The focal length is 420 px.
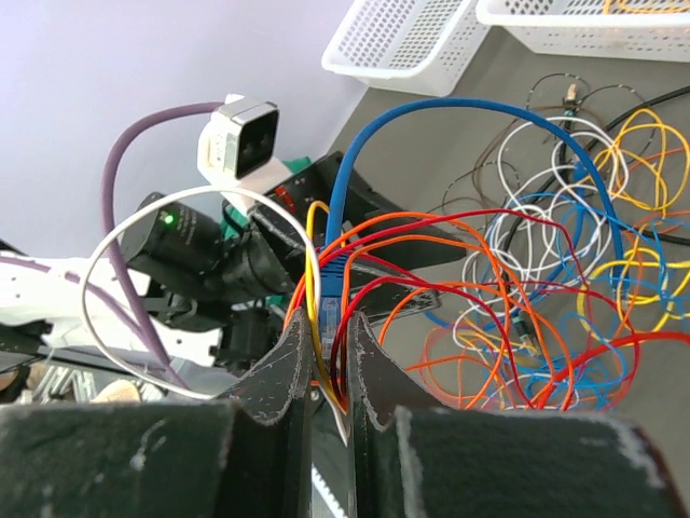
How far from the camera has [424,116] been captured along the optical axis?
67.7 centimetres

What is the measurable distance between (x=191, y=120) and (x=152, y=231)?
0.52 metres

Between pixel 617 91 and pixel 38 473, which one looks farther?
pixel 617 91

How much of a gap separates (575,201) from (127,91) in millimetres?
658

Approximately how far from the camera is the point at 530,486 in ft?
0.10

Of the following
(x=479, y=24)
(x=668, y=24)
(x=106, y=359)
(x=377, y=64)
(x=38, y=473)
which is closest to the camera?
(x=38, y=473)

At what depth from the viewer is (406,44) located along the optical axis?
76.8cm

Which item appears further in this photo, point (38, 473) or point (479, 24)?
point (479, 24)

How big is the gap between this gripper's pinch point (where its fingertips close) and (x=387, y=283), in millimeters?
104

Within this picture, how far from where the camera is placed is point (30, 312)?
0.41m

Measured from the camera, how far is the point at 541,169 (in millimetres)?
512

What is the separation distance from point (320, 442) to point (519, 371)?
0.43 metres

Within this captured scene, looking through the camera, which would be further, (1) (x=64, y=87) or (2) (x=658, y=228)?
(1) (x=64, y=87)

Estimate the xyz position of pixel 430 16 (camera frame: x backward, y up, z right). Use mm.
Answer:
(-754, 442, 155)

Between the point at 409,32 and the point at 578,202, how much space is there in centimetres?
49.7

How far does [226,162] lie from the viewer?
0.26 m

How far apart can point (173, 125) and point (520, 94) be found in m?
0.55

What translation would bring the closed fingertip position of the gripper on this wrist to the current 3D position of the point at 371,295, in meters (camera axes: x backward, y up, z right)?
(-0.107, 0.000, 0.020)

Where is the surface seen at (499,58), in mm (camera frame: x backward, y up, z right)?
(-617, 300, 228)

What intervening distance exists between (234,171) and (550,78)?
48.1cm

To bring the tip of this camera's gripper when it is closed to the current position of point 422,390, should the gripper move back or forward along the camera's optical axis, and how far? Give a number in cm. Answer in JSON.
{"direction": "back", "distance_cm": 6.8}

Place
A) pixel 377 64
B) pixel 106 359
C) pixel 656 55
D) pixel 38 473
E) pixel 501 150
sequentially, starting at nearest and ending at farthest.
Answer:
pixel 38 473 < pixel 656 55 < pixel 501 150 < pixel 106 359 < pixel 377 64

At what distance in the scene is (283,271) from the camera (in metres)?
0.27

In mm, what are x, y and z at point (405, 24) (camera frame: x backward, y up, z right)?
(-783, 445, 114)

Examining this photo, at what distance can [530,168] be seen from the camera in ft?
1.71

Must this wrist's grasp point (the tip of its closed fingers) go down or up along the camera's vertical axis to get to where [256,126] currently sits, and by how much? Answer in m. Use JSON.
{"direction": "up", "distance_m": 0.104}

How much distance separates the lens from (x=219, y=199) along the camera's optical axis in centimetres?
80.7
